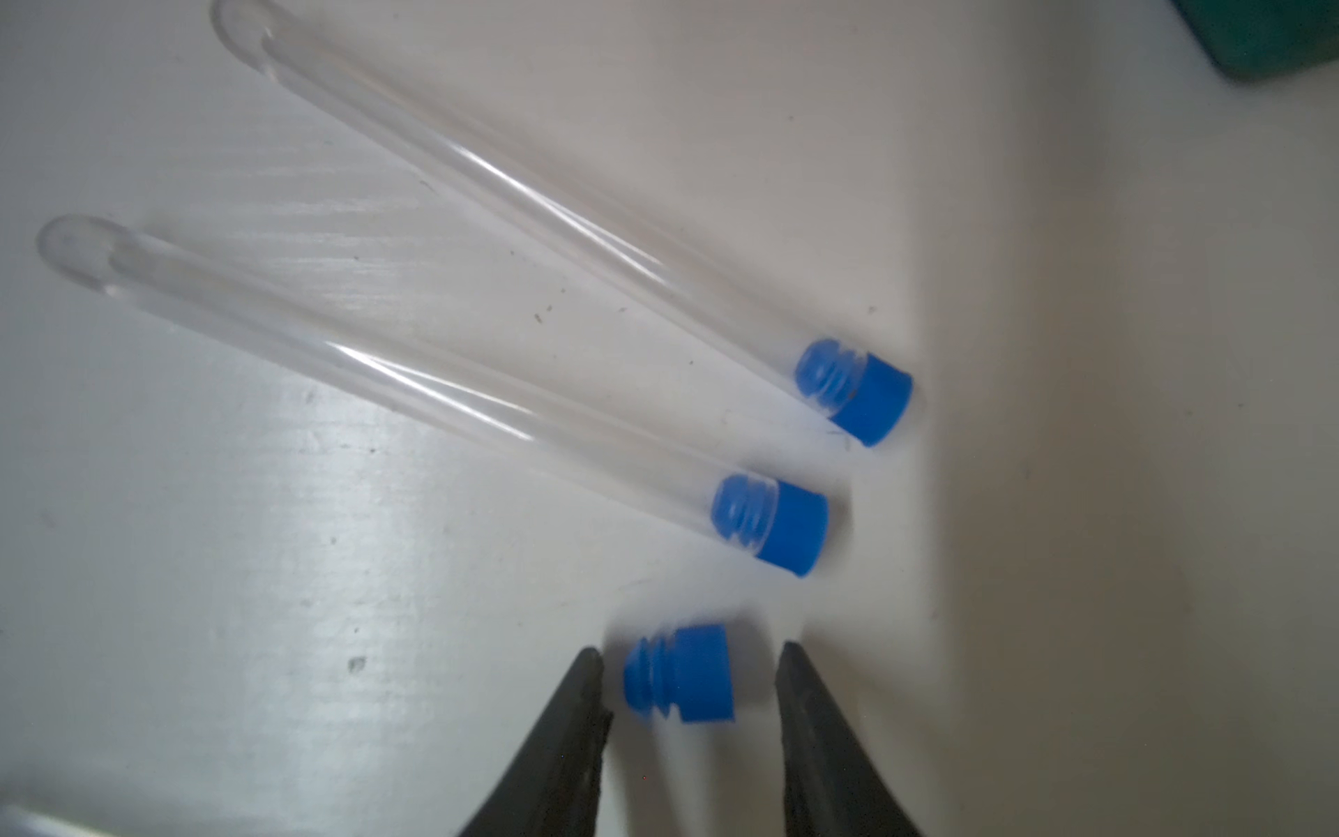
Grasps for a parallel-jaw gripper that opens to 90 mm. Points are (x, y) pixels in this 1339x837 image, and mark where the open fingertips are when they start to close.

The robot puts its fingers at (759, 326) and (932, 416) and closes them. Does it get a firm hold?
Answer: Yes

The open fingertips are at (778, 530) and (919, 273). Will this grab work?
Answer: No

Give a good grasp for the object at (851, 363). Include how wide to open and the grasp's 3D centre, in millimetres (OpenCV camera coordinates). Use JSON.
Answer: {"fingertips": [[745, 319], [928, 464]], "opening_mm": 52, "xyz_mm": [36, -4, 106]}

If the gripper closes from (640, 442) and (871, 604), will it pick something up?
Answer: Yes

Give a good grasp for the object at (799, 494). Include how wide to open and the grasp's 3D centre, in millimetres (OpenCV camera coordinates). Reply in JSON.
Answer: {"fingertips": [[713, 441], [812, 594]], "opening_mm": 38, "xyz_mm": [18, 22, 104]}

